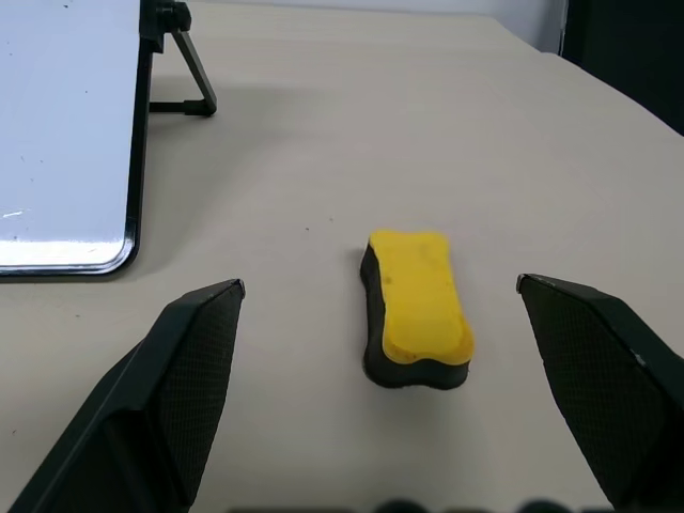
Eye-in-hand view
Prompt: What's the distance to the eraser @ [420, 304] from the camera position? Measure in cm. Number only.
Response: 15.4

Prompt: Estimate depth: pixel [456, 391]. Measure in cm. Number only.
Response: 15.7

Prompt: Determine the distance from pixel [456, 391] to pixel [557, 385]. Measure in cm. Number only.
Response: 7.5

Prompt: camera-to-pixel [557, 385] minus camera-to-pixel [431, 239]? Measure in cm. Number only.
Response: -9.6

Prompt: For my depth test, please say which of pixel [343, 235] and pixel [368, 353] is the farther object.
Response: pixel [343, 235]

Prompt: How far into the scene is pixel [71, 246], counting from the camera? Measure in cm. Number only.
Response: 17.8

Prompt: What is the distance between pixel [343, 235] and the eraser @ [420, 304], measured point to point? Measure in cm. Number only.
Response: 7.3

